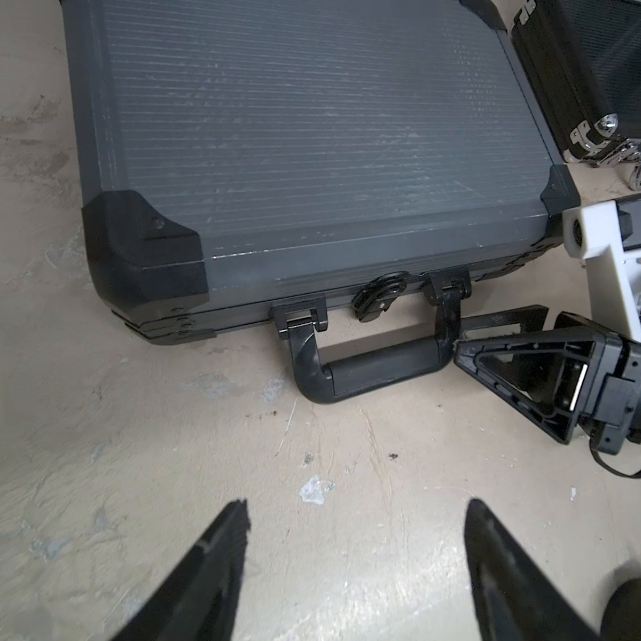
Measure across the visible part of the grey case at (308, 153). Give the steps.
Real span ≈ 29.9 cm
Opposite edges: (81, 174), (548, 132)
Span in pixels = sqrt((548 - 81)^2 + (174 - 132)^2) = 469 px
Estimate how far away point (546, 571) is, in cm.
27.7
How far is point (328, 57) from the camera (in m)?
0.22
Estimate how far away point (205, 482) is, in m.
0.23
